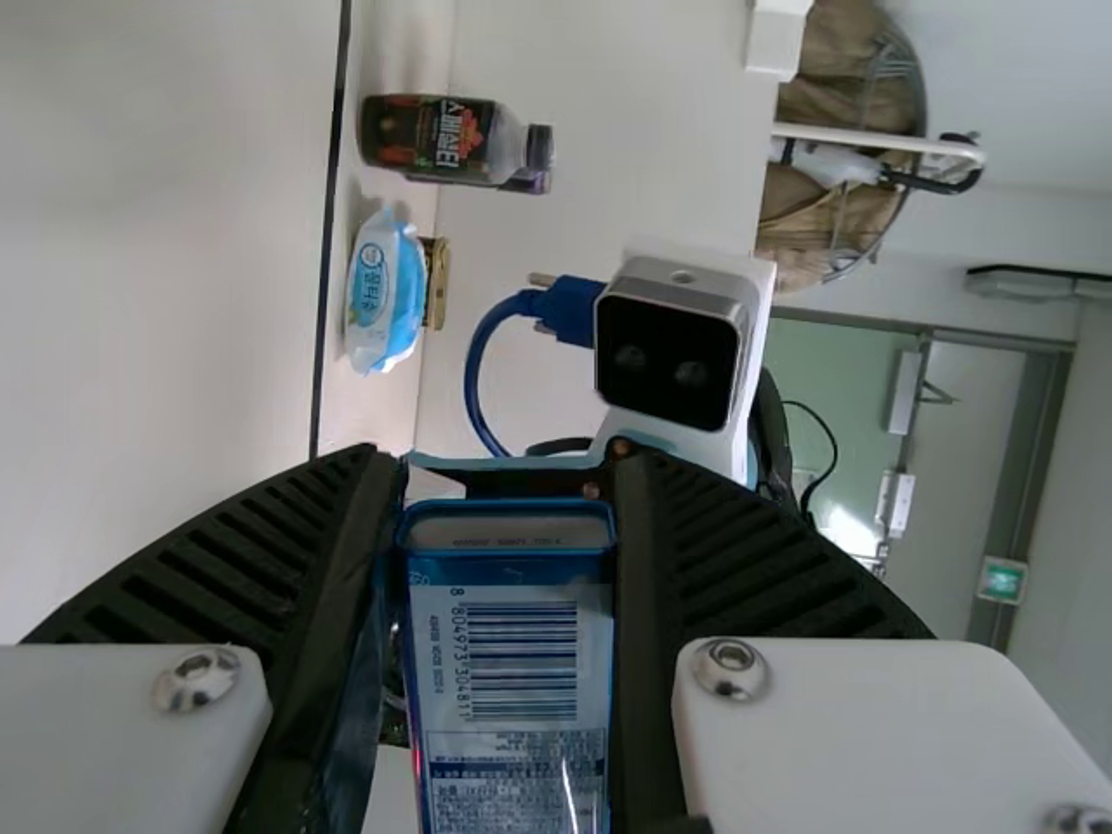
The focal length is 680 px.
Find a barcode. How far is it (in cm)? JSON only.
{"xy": [523, 643], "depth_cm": 11.0}
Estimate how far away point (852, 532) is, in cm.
274.9
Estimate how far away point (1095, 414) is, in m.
2.388
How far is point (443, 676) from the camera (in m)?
0.112
